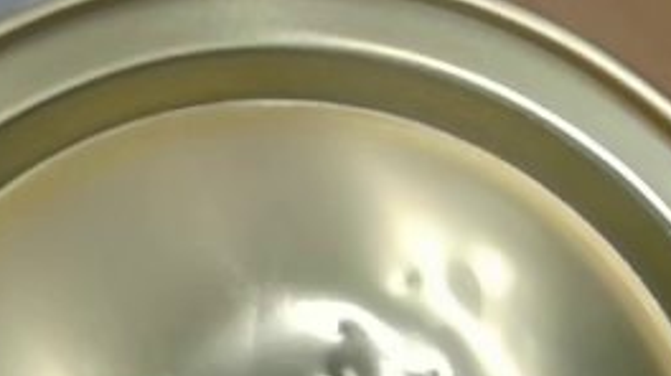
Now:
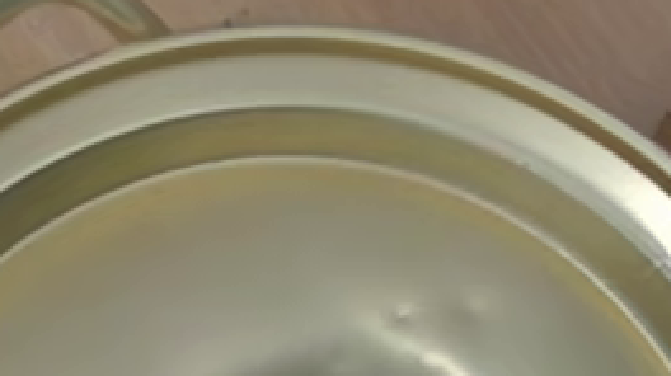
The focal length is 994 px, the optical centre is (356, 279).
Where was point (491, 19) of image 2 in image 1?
hidden
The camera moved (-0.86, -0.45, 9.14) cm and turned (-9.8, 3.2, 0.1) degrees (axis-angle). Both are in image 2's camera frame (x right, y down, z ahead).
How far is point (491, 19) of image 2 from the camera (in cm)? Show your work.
In image 1: hidden, so can't triangulate
Estimated depth ≈ 24.1 cm
